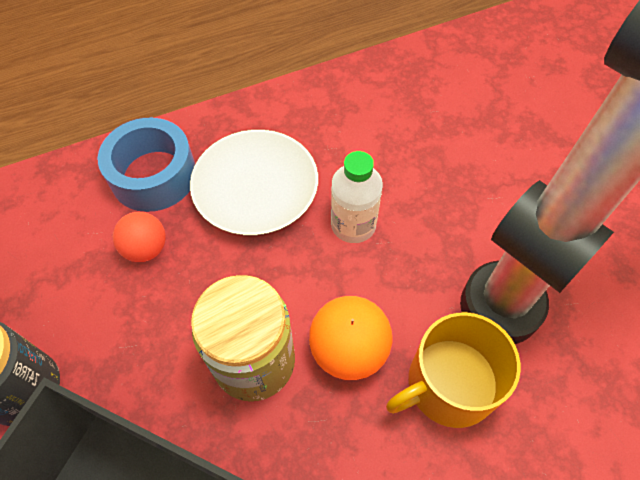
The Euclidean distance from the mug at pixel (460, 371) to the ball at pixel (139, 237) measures 368 mm.
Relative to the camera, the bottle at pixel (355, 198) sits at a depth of 583 mm.
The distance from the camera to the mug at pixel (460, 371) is 579 mm.
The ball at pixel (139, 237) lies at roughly 605 mm from the camera.
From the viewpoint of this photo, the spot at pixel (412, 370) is 551 mm away.
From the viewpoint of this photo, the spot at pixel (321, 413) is 563 mm away.
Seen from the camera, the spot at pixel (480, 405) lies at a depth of 562 mm.
